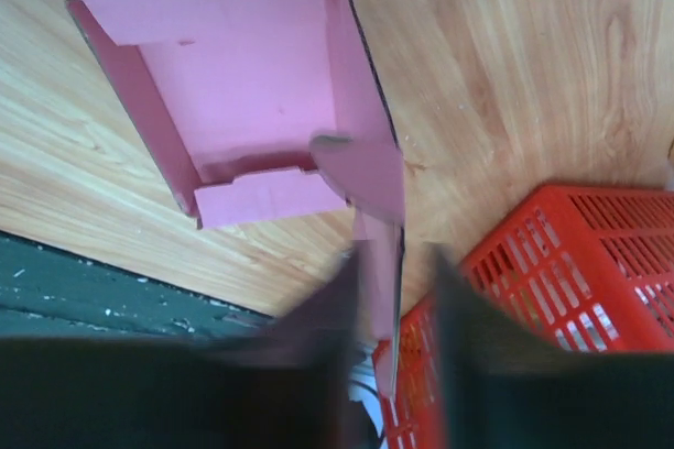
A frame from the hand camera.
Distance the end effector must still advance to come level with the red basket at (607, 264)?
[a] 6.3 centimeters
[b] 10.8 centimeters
[b] 10.8 centimeters
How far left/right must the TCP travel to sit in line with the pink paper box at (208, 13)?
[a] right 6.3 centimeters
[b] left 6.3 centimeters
[b] left 6.3 centimeters
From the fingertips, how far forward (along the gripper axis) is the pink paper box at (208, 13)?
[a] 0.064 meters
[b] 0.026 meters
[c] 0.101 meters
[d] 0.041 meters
[a] 0.064 meters
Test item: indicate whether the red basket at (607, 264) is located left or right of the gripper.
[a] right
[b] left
[a] right
